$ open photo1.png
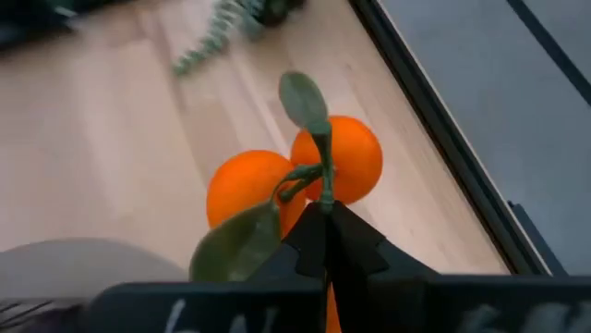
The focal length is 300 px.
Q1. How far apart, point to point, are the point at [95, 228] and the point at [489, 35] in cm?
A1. 168

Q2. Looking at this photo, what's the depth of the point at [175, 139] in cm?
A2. 32

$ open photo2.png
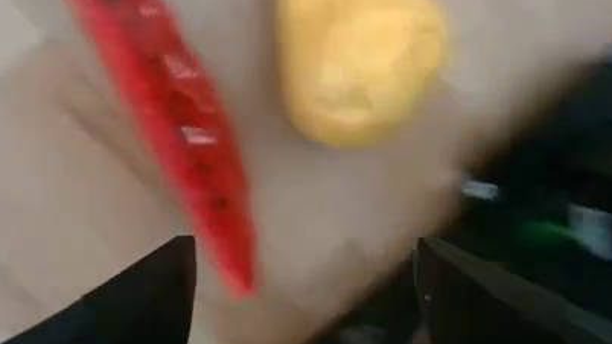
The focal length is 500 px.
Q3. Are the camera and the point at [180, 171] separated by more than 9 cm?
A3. yes

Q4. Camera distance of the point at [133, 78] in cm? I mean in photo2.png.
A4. 16

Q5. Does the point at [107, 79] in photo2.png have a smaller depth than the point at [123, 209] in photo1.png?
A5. yes

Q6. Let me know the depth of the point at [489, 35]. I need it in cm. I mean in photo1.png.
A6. 137

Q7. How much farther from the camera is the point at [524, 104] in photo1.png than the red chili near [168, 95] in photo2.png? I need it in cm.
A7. 111

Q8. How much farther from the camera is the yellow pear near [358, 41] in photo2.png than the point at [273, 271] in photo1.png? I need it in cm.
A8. 13

